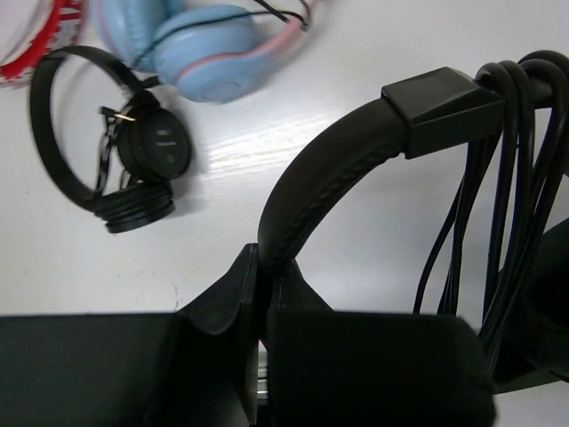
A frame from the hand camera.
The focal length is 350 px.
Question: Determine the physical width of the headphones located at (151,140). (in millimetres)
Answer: About 181 millimetres.

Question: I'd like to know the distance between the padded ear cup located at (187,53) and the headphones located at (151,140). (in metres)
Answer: About 0.08 metres.

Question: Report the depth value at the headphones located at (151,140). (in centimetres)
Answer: About 30 centimetres.

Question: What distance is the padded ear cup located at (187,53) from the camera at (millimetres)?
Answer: About 261 millimetres.

